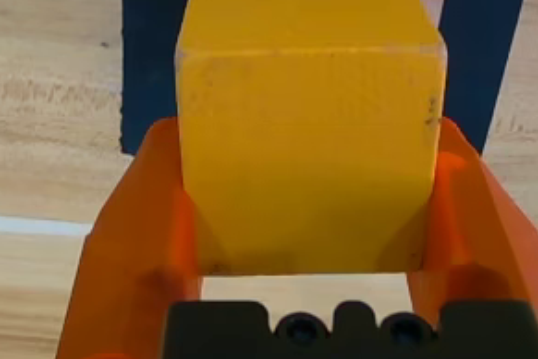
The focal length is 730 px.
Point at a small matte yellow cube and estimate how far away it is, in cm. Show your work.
Location: (311, 69)
Edges: (180, 122), (439, 122)
Size in the image = 439 - 180 = 259 px
Real size ~ 3.9 cm
Depth = focal length * real size / size in the image = 730 * 3.9 / 259 = 11.0 cm
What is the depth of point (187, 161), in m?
0.113
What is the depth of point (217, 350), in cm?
7.3
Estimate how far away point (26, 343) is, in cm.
24.7
